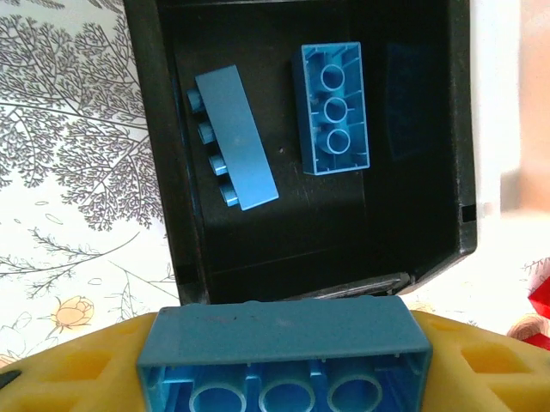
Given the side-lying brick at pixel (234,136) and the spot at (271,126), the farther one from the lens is the spot at (271,126).
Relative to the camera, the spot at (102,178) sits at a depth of 6.8 inches.
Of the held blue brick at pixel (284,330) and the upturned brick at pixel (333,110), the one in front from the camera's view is the held blue brick.
